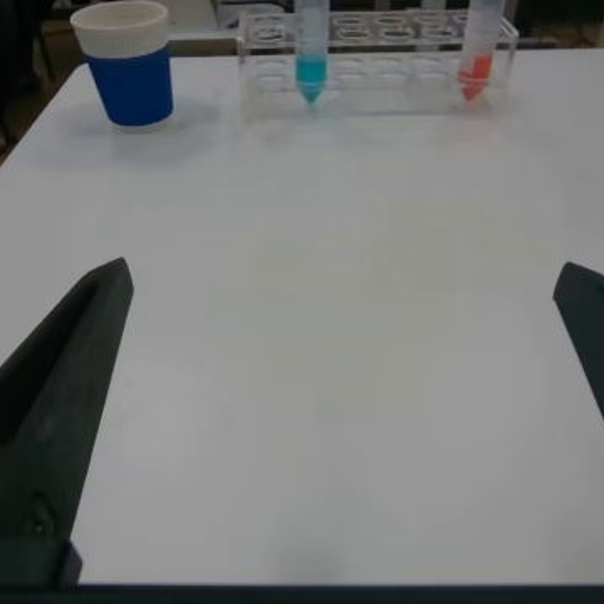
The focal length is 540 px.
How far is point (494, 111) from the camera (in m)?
0.51
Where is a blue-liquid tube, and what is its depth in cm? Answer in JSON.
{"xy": [316, 24], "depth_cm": 44.7}
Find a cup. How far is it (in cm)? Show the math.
Position in the image: (133, 74)
Edges: (89, 67), (168, 62)
Apparent size = √((168 - 89)² + (67 - 62)²) = 79 px
Actual size ≈ 6.3 cm
Depth = focal length × actual size / apparent size = 540 × 6.3 / 79 = 43.1 cm
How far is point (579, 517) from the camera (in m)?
0.23
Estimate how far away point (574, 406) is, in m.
0.27
